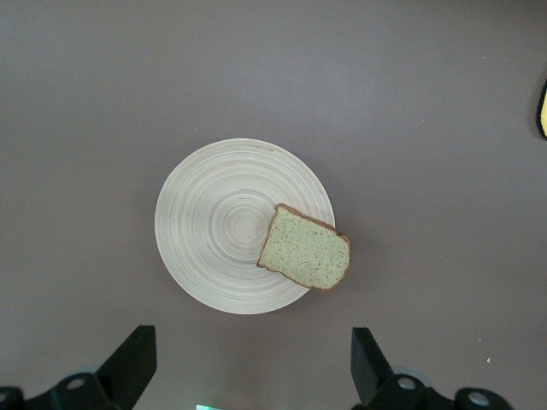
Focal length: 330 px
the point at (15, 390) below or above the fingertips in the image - Below
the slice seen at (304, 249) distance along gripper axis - 36.8 cm
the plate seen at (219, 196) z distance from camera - 56.0 cm
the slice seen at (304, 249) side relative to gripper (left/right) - Right
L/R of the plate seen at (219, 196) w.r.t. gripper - Left
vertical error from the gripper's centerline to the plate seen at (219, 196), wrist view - 4.7 cm up
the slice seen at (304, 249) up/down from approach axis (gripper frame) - 3.6 cm down
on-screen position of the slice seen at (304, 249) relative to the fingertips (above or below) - Above
